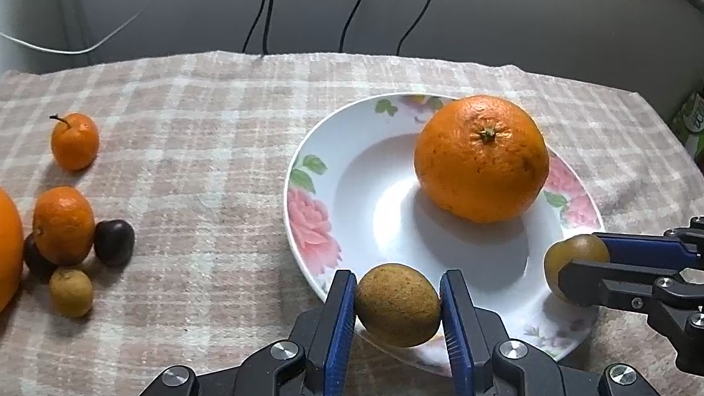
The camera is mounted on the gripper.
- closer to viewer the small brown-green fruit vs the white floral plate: small brown-green fruit
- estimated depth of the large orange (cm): 17.2
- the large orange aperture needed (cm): 6.9
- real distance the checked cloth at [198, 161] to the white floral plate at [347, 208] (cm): 10.2
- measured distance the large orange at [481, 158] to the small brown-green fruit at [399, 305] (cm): 9.3
